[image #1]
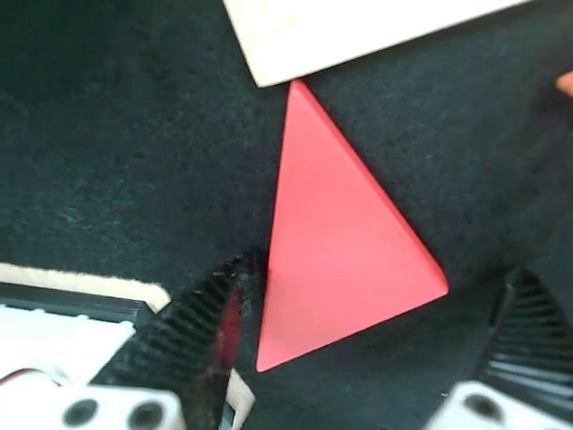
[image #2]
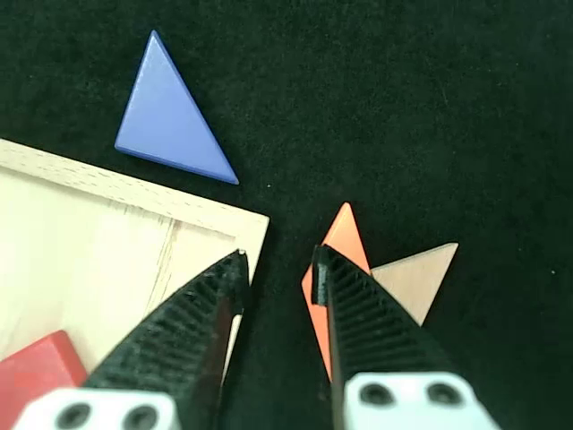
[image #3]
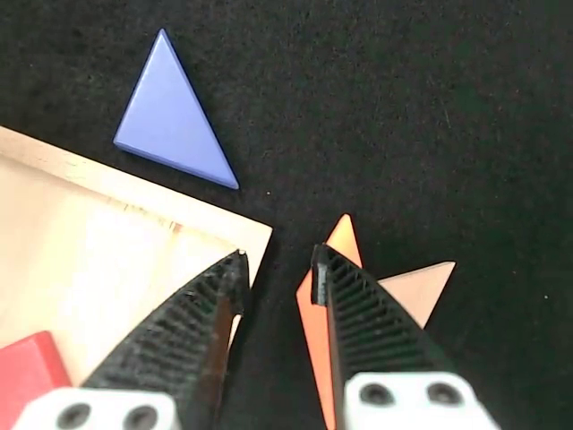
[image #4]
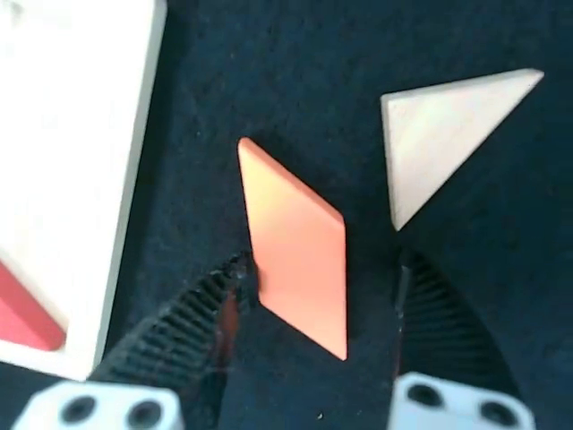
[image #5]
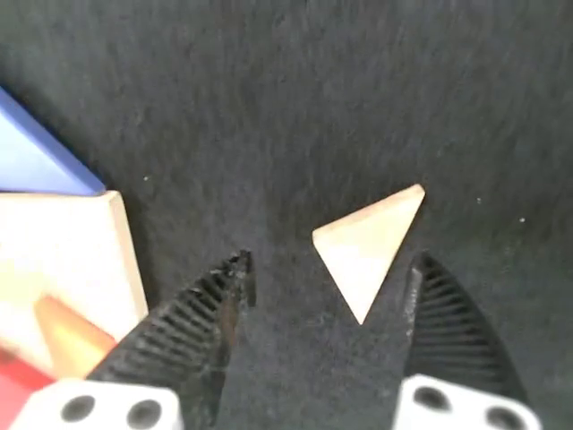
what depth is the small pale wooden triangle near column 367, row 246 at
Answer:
Around 12.0 cm.
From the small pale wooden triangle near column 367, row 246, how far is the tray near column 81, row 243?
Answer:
Around 8.8 cm.
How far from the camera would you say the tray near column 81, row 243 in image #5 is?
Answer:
Around 12.8 cm.
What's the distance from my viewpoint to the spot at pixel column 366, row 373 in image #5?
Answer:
Around 14.9 cm.
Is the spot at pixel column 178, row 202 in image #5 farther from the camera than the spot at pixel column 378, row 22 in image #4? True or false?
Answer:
True.
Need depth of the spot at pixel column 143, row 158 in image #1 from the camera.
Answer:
Around 10.0 cm.
